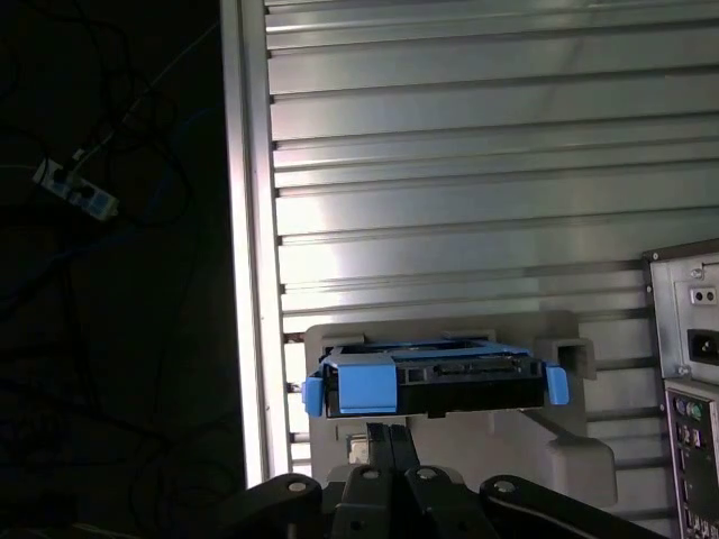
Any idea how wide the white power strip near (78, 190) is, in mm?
I'd estimate 72 mm.
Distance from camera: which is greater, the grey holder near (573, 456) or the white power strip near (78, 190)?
I'd go with the white power strip.
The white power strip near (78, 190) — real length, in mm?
Roughly 243 mm at its longest.
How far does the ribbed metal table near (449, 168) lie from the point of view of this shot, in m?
Somewhere near 0.366 m.
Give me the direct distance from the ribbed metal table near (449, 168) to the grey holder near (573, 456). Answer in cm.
About 23.5 cm apart.
